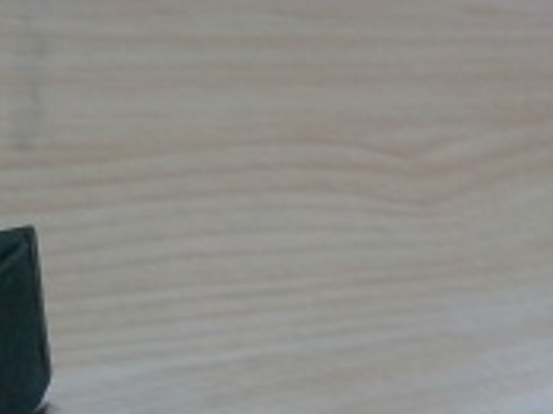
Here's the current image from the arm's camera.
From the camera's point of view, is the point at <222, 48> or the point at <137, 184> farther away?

The point at <222, 48>

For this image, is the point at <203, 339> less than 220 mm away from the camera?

Yes

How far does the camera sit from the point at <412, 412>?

Approx. 149 mm

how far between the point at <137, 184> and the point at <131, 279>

Approx. 40 mm

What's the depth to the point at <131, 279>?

Approx. 176 mm

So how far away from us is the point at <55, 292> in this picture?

Approx. 172 mm

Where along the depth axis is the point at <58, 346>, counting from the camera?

Approx. 158 mm

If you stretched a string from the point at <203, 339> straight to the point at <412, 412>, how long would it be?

Approx. 51 mm

